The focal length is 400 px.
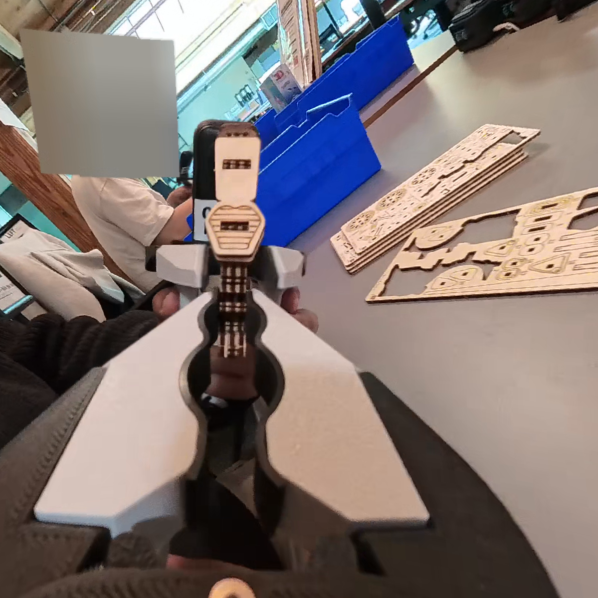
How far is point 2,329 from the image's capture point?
0.344 m

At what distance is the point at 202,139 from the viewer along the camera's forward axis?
0.872ft

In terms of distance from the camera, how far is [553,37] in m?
0.558

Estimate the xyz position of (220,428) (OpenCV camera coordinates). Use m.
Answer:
(-0.055, 0.090, 0.264)

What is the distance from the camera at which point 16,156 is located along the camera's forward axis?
1600 millimetres

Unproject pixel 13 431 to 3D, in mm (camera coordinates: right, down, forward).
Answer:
(-181, 85, 223)

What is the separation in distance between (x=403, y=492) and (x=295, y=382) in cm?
3.2

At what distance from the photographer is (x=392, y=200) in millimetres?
442

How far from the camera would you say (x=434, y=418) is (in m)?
0.218

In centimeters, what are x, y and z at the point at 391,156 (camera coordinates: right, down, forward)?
(11.8, -19.1, 59.6)

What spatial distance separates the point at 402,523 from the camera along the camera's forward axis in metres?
0.064

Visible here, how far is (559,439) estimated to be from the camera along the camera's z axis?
0.177 m

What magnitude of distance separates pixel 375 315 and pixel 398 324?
2.7 centimetres

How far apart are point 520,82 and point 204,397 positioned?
0.504 m

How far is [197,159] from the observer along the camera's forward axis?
270mm
